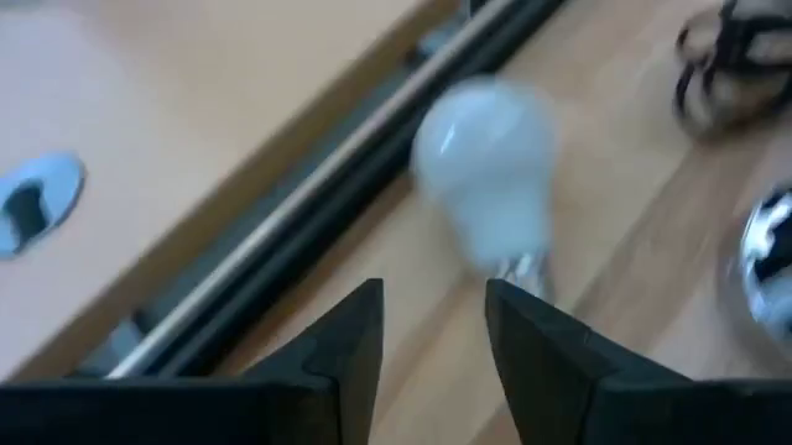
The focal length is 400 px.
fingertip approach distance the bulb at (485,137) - 5.6 centimetres
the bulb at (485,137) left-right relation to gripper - right
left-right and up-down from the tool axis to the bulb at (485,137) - right: 2.2 centimetres, up: 3.5 centimetres
